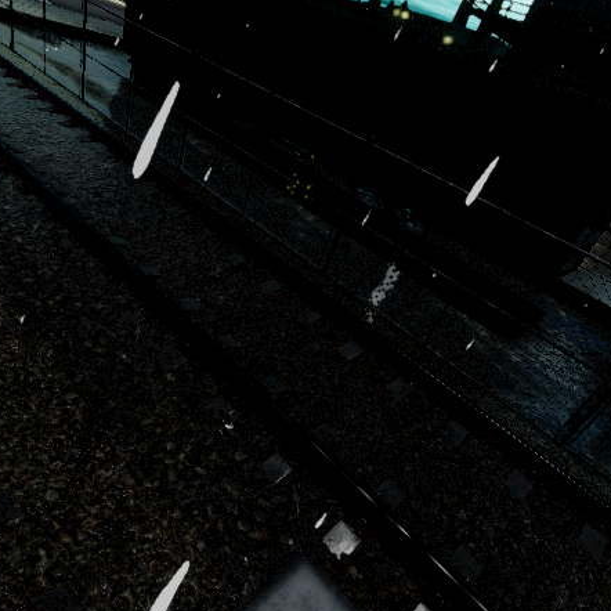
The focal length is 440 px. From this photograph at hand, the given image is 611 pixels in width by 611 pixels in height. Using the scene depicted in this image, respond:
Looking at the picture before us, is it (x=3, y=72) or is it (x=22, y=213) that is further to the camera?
(x=3, y=72)

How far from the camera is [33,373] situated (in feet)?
12.4

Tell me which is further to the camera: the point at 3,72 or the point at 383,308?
the point at 3,72

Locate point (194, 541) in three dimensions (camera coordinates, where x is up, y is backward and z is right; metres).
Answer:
(-1.66, -2.98, -0.78)

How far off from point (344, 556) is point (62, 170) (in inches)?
278

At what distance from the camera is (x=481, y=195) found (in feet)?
27.0

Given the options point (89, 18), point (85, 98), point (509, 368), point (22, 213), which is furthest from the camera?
point (89, 18)

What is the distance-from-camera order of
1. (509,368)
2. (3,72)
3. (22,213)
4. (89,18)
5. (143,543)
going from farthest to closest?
(89,18) > (3,72) > (509,368) > (22,213) > (143,543)

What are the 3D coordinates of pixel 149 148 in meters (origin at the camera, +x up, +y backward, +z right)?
(0.38, -1.14, -0.38)

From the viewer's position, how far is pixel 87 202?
6616 millimetres

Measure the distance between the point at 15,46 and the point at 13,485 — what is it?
16051 millimetres

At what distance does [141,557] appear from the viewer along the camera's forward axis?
2.74m

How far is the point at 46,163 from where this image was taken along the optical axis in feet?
24.1

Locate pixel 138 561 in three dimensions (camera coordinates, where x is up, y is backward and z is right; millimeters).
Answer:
(-1645, -2706, -1059)

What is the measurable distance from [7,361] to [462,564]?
4.10 metres

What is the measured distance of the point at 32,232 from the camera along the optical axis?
5.49 meters

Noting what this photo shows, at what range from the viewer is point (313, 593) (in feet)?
4.52

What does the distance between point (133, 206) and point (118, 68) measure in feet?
47.2

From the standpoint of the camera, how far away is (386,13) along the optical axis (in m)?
81.2

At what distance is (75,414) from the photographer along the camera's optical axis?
3.56 m

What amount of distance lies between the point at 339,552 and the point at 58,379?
2753 mm

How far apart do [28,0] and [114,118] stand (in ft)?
56.6
